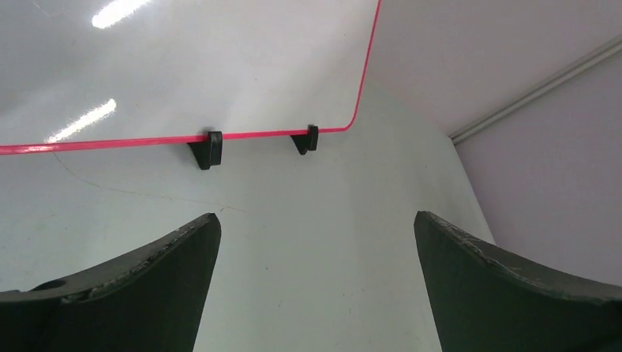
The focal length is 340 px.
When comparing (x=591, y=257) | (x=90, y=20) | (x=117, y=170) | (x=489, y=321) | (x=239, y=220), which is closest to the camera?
(x=489, y=321)

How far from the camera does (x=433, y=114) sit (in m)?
0.900

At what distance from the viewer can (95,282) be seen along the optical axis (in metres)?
0.074

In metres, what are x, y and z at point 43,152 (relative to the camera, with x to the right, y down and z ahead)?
(-0.184, -0.016, 0.236)

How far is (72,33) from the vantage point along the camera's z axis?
20.8 cm

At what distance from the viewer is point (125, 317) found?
0.079 m

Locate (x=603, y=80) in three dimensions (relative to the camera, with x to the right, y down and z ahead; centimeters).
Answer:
(68.8, -22.6, 77.3)

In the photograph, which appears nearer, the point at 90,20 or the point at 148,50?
the point at 90,20

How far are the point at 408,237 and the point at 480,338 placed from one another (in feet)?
1.502

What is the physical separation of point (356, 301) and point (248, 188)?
176 mm

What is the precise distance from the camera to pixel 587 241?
71.7cm

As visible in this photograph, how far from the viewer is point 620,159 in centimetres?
71.3

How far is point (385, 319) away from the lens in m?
0.400

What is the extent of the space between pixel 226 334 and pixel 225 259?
60 millimetres

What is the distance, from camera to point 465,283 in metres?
0.096

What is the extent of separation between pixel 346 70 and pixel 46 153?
332mm

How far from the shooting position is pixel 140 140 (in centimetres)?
26.2

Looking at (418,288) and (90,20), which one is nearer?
(90,20)

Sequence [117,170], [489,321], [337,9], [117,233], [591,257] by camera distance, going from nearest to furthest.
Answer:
[489,321] → [117,233] → [117,170] → [337,9] → [591,257]

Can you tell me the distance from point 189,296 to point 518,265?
10.2cm

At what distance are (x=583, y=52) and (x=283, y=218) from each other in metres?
0.857

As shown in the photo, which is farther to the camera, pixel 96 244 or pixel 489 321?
pixel 96 244

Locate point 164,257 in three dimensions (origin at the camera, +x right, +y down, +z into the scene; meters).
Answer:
(-0.042, 0.023, 0.098)
